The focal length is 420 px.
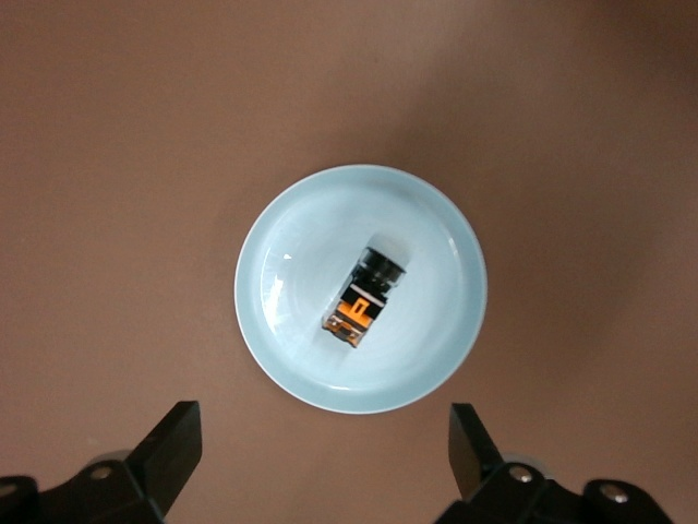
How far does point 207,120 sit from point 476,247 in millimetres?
218

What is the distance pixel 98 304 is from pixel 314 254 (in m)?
0.170

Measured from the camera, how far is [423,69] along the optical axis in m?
0.312

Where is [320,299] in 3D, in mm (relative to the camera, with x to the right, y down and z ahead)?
(-25, 25, 323)

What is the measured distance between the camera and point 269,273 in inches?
12.46

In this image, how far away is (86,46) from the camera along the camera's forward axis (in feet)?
0.983

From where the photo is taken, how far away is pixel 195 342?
0.329 m

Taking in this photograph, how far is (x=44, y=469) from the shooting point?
1.100ft

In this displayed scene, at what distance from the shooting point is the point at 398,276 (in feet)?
1.007

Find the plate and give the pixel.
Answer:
(296, 252)

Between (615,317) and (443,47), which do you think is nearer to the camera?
(443,47)

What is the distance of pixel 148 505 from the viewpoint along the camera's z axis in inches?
3.39

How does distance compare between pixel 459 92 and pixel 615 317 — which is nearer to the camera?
pixel 459 92

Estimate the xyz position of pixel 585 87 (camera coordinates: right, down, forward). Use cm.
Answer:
(17.7, -13.6, 31.9)

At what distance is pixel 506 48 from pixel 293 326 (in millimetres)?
263

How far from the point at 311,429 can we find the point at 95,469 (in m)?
0.253

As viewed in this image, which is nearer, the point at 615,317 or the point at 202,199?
the point at 202,199

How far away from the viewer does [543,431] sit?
1.152 feet
